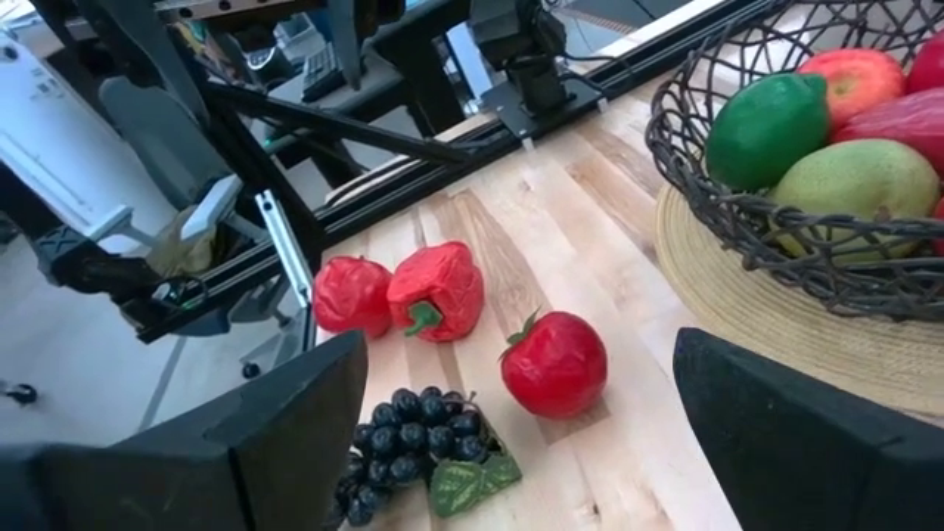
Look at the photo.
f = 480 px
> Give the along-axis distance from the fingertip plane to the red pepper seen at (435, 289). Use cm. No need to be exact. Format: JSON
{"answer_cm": 25}
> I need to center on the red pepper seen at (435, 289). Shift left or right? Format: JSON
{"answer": "left"}
